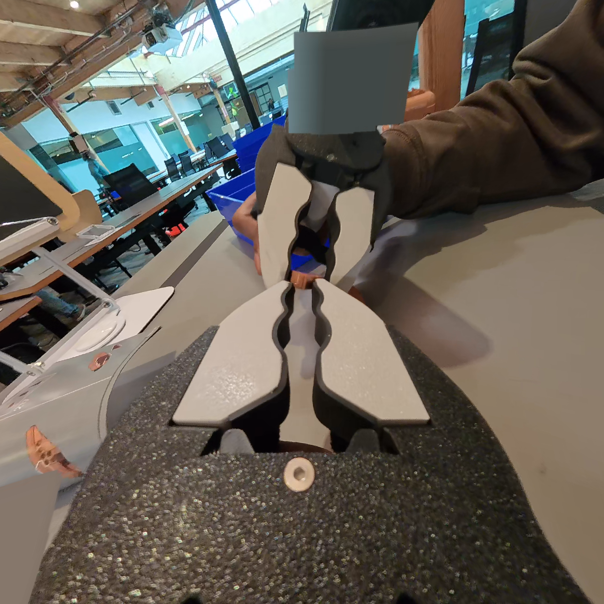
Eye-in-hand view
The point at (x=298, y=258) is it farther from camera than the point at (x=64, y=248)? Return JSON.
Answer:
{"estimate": false}
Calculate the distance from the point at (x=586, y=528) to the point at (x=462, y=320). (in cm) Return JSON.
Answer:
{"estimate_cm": 13.1}
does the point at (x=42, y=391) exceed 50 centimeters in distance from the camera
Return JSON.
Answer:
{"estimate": false}
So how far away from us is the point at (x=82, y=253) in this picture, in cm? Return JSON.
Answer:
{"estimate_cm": 146.6}
